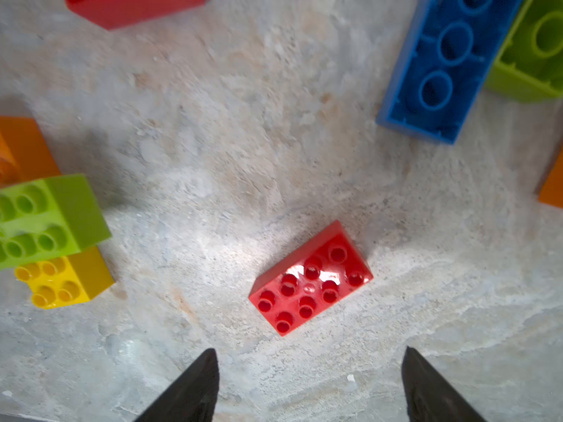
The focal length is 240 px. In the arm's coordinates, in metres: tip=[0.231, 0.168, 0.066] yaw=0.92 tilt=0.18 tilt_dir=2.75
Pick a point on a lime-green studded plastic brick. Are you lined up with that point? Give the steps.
Lime-green studded plastic brick: pixel (41, 218)
Where the gripper would land: (311, 302)
Gap right in the image ≈ -0.120 m
Gap up in the image ≈ 0.047 m
Image right, in the arm's axes = (cos(yaw), sin(yaw)) = (cos(0.92), sin(0.92)) = (0.606, 0.796)
Image up, in the arm's axes = (-sin(yaw), cos(yaw)) = (-0.796, 0.606)
Move = gap right × image right + gap up × image up = -0.120 × (0.606, 0.796) + 0.047 × (-0.796, 0.606) = (-0.110, -0.067) m
Target = tip + move = (0.231, 0.168) + (-0.110, -0.067) = (0.121, 0.101) m
Distance to move = √((-0.110)² + (-0.067)²) = 0.129 m
Lined up (within 0.02 m)? 0.129 ≥ 0.02, so no
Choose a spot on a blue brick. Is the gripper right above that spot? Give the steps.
Blue brick: pixel (456, 36)
Where the gripper would land: (311, 302)
Gap right in the image ≈ 0.056 m
Gap up in the image ≈ 0.117 m
Image right, in the arm's axes = (cos(yaw), sin(yaw)) = (cos(0.92), sin(0.92)) = (0.606, 0.796)
Image up, in the arm's axes = (-sin(yaw), cos(yaw)) = (-0.796, 0.606)
Move = gap right × image right + gap up × image up = 0.056 × (0.606, 0.796) + 0.117 × (-0.796, 0.606) = (-0.059, 0.115) m
Target = tip + move = (0.231, 0.168) + (-0.059, 0.115) = (0.172, 0.283) m
Distance to move = √((-0.059)² + 0.115²) = 0.129 m
Lined up (within 0.02 m)? 0.129 ≥ 0.02, so no
